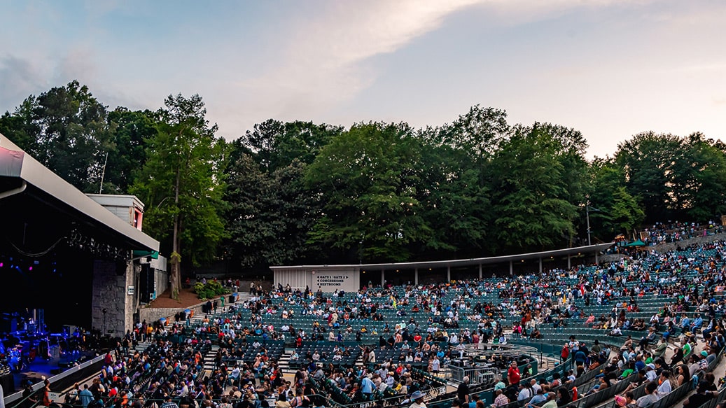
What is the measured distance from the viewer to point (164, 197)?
145 feet

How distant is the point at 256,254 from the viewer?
49.5 metres

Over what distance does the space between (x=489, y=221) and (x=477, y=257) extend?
15.5 ft

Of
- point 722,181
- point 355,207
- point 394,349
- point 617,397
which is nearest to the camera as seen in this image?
point 617,397

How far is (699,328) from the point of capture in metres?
18.6

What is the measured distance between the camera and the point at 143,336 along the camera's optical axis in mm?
29062

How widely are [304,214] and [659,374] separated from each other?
4241 centimetres

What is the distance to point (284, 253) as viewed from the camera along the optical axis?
49.7 m

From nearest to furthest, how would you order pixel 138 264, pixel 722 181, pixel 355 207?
pixel 138 264
pixel 355 207
pixel 722 181

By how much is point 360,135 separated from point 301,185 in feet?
23.4

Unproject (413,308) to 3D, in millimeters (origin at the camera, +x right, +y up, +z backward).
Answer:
(2981, -6114, -33252)

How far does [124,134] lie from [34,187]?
53165mm

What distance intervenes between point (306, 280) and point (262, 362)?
73.3 ft

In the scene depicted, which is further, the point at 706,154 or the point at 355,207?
the point at 706,154

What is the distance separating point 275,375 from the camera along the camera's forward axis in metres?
18.3

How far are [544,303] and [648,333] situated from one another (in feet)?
36.1

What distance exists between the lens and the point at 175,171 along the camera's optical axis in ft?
139

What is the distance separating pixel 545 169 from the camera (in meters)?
52.3

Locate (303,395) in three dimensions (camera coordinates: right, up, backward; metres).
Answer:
(-1.57, -5.11, -15.15)

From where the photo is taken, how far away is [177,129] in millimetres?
42464

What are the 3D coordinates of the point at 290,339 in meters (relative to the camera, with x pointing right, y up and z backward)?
(-3.55, -6.69, -28.36)

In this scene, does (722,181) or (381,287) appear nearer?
(381,287)

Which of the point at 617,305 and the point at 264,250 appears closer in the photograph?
the point at 617,305
